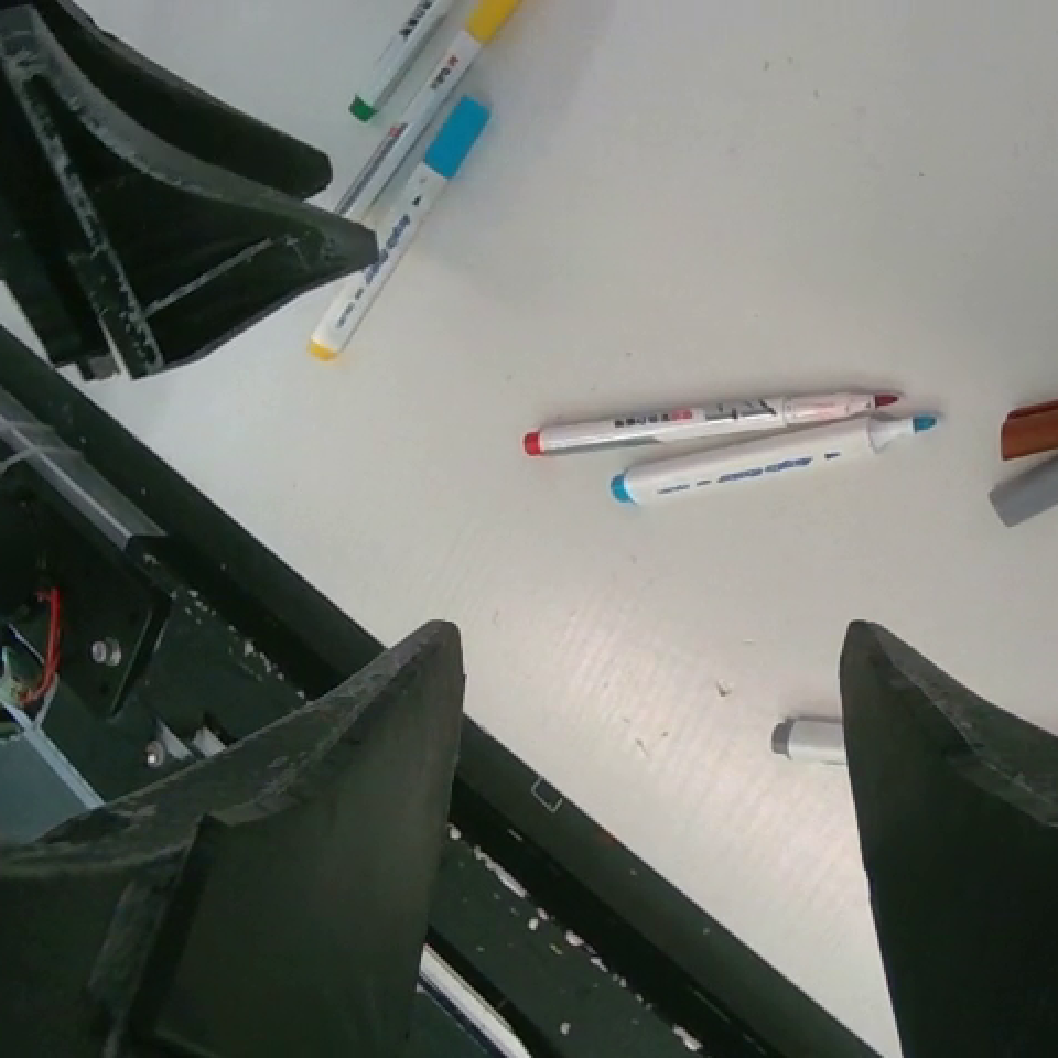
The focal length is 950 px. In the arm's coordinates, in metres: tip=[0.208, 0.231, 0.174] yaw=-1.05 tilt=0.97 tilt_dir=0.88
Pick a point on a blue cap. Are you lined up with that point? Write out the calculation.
Blue cap: at (463, 126)
Spot straight below the gripper: (899, 579)
Offset right in the picture ≈ -0.167 m
Offset up in the picture ≈ 0.171 m
Picture right, in the arm's axes = (cos(yaw), sin(yaw)) = (cos(-1.05), sin(-1.05)) = (0.498, -0.867)
Picture up, in the arm's axes = (-sin(yaw), cos(yaw)) = (0.867, 0.498)
Move = offset right × picture right + offset up × picture up = -0.167 × (0.498, -0.867) + 0.171 × (0.867, 0.498) = (0.065, 0.230) m
Target = tip + move = (0.208, 0.231) + (0.065, 0.230) = (0.273, 0.461) m
Distance to move = √(0.065² + 0.230²) = 0.239 m
Lined up (within 0.02 m)? 0.239 ≥ 0.02, so no
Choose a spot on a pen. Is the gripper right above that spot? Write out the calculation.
Pen: at (735, 417)
Spot straight below the gripper: (899, 579)
Offset right in the picture ≈ -0.054 m
Offset up in the picture ≈ 0.053 m
Picture right, in the arm's axes = (cos(yaw), sin(yaw)) = (cos(-1.05), sin(-1.05)) = (0.498, -0.867)
Picture up, in the arm's axes = (-sin(yaw), cos(yaw)) = (0.867, 0.498)
Move = offset right × picture right + offset up × picture up = -0.054 × (0.498, -0.867) + 0.053 × (0.867, 0.498) = (0.019, 0.073) m
Target = tip + move = (0.208, 0.231) + (0.019, 0.073) = (0.227, 0.304) m
Distance to move = √(0.019² + 0.073²) = 0.075 m
Lined up (within 0.02 m)? 0.075 ≥ 0.02, so no
